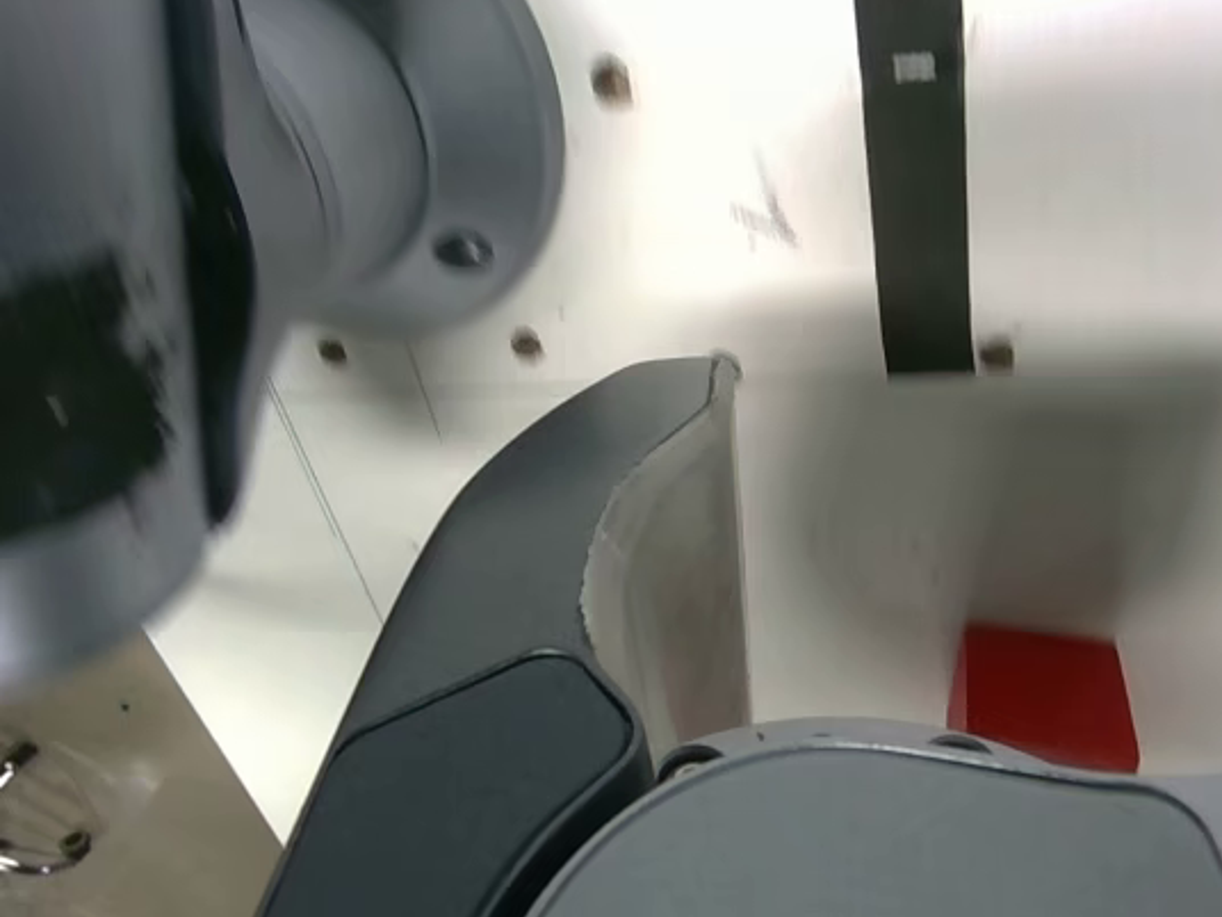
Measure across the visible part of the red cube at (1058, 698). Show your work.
True size ≈ 4.3 cm
Edges: (953, 683), (1129, 708)
Size in pixels = sqrt((1129 - 953)^2 + (708 - 683)^2) = 178 px
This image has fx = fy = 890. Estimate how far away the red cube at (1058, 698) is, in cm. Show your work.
Depth = focal length * true size / size in pixels = 890 * 4.3 / 178 = 21.5 cm
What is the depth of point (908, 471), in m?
0.223
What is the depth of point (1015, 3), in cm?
16.4
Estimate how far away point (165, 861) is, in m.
2.054
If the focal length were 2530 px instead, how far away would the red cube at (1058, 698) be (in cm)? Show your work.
Depth = focal length * true size / size in pixels = 2530 * 4.3 / 178 = 61.1 cm
